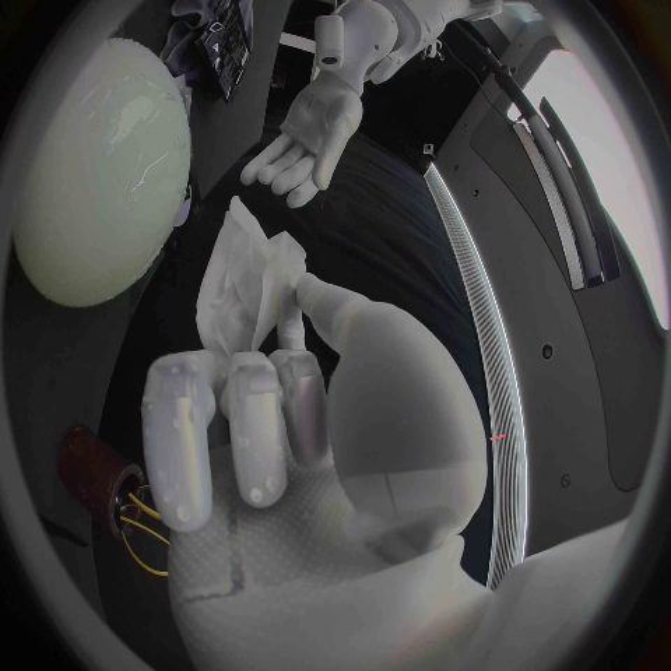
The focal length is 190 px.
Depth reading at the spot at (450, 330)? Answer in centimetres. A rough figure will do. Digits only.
113
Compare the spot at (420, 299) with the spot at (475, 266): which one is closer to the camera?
spot at (420, 299)
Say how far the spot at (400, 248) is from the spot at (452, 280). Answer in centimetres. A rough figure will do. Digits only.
62
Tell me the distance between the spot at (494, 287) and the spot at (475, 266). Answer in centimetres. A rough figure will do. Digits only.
27
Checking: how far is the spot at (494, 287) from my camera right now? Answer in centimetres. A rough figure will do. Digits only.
119
